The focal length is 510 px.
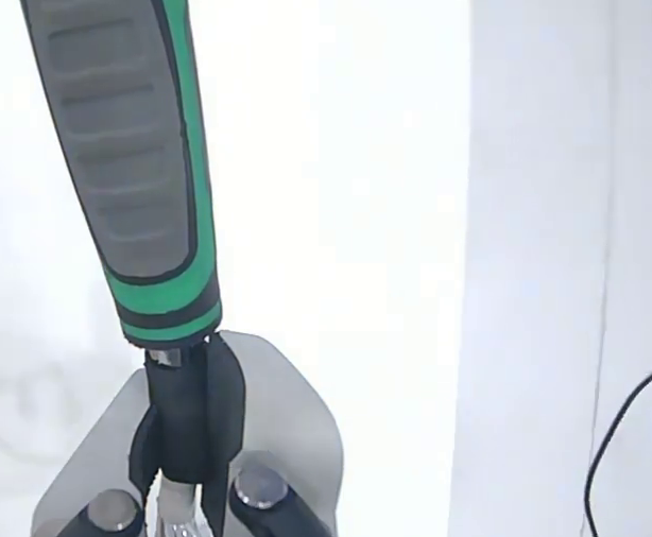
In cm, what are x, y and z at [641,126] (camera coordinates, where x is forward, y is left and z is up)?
(102.6, -52.3, 23.1)

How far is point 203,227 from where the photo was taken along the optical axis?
0.094 m

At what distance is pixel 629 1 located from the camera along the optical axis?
1018 millimetres

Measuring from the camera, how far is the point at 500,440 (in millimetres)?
986

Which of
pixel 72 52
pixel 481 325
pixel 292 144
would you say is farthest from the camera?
pixel 481 325

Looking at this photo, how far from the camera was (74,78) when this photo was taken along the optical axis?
0.074m

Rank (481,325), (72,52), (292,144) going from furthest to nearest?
(481,325)
(292,144)
(72,52)

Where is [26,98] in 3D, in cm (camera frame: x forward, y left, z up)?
(28.2, 17.4, 10.0)

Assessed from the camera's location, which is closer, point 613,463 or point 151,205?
point 151,205

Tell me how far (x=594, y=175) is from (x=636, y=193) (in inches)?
3.31

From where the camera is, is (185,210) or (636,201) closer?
(185,210)

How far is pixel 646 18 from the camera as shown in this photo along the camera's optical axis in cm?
102.5

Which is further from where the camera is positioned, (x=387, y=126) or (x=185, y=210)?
(x=387, y=126)

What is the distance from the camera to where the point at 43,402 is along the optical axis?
29.1 cm

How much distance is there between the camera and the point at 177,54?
7.9cm

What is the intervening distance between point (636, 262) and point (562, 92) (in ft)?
1.049

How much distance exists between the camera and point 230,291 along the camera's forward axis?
31.3 centimetres

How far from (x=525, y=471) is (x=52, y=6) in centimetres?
109.2

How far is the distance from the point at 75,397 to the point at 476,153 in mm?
824

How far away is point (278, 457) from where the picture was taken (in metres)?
0.097

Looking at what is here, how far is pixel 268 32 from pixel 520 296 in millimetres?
790

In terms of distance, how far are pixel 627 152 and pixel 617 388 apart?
412 millimetres

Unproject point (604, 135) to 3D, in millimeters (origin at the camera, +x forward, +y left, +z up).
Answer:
(1011, -457, 215)
